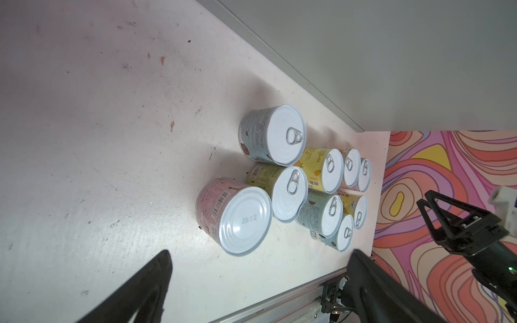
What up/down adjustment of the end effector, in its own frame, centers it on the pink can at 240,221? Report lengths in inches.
2.4 inches down

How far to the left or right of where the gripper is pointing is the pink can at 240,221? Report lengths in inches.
0.8 inches to the left

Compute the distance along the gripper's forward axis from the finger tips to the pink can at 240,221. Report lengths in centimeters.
8.9 centimeters

